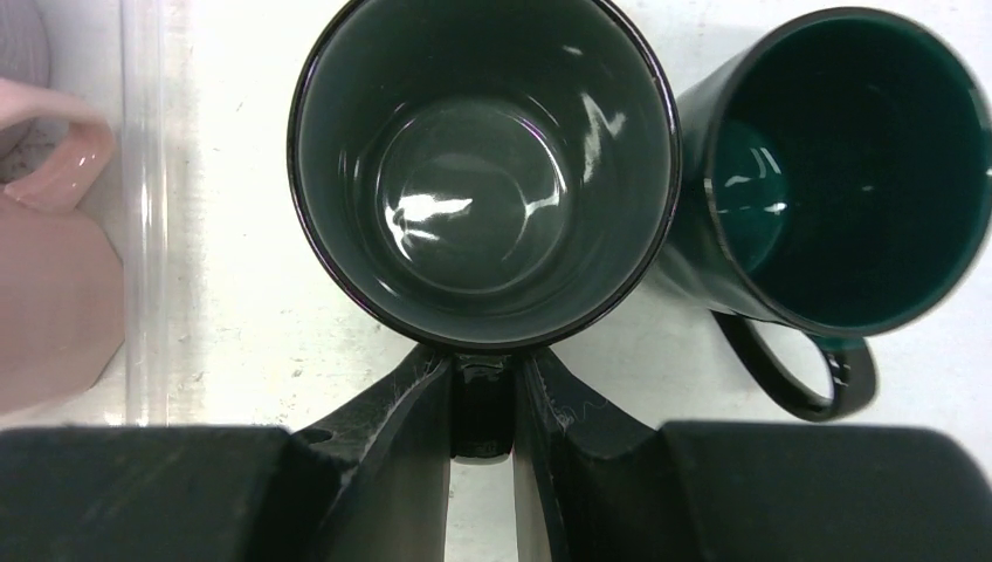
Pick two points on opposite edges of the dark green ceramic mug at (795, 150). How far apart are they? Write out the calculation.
Physical size: about 8.8 cm
Edges: (721, 67), (933, 305)
Size in pixels = sqrt((933 - 721)^2 + (305 - 67)^2) = 319 px
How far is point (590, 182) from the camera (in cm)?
13.9
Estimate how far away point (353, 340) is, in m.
0.202
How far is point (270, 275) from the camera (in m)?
0.197
